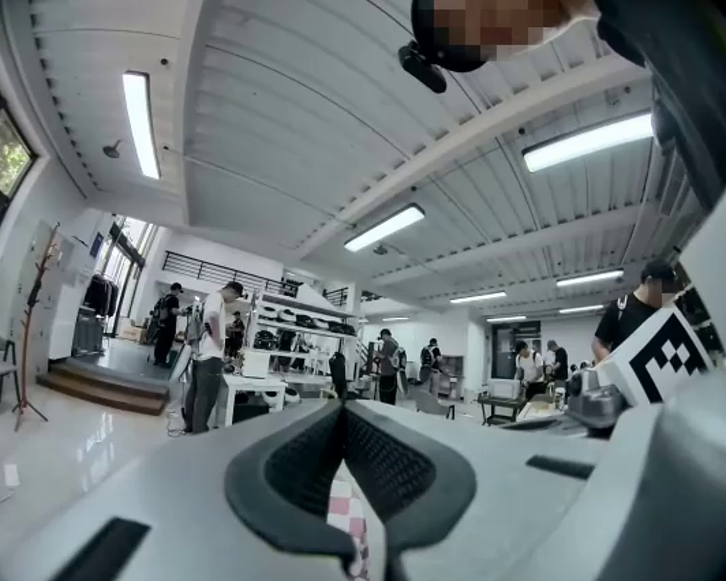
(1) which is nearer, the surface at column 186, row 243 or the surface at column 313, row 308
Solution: Closer: the surface at column 313, row 308
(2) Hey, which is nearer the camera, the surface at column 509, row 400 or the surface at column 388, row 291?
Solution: the surface at column 509, row 400
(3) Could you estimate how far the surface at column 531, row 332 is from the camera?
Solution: Close to 4.62 metres.
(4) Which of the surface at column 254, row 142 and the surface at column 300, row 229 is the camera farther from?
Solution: The surface at column 300, row 229 lies farther out.
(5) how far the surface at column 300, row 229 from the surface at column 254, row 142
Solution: Looks like 1.59 metres.
